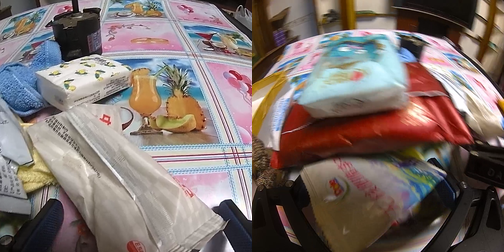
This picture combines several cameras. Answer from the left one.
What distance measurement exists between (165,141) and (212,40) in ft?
0.742

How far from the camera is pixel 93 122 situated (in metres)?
0.112

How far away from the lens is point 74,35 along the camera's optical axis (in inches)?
7.05

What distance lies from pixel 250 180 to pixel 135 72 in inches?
6.11

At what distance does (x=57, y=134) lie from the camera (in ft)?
0.373

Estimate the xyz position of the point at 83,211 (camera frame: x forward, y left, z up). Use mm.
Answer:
(91, 24, -46)

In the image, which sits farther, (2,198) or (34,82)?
(34,82)

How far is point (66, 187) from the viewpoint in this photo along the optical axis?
3.89 inches

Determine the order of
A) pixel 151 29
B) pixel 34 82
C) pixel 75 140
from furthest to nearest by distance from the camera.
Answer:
pixel 151 29 → pixel 34 82 → pixel 75 140

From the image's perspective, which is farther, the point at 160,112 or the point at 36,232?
the point at 160,112

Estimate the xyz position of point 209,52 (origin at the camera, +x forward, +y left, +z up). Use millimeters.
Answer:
(227, -115, 107)

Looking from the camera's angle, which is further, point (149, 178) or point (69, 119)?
point (69, 119)

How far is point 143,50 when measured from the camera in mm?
229

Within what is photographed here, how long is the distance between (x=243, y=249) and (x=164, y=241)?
41 millimetres

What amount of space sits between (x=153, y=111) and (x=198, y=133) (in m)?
0.043

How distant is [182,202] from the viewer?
80 millimetres

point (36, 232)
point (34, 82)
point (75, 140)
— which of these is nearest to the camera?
point (36, 232)

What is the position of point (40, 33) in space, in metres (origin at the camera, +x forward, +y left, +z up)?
(0.317, 0.178, 0.195)

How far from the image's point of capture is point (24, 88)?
0.460 feet

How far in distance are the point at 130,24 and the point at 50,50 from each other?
0.612 ft

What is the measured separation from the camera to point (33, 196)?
115 millimetres

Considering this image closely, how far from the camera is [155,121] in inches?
5.95

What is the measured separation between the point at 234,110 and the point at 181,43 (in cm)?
14.1
